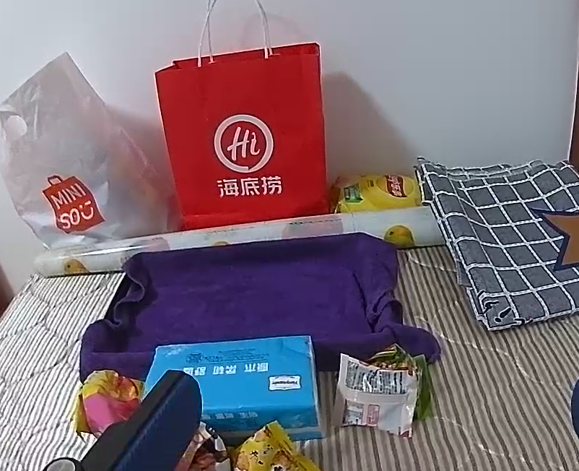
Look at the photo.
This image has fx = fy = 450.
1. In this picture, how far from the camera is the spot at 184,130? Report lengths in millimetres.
Depth: 608 mm.
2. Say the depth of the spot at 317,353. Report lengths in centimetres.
Roughly 43.0 cm from the viewpoint.
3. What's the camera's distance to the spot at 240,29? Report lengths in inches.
25.7 in.
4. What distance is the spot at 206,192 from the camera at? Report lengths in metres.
About 0.654 m.
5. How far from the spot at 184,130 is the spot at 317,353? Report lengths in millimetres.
Approximately 364 mm.
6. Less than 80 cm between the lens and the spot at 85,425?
Yes
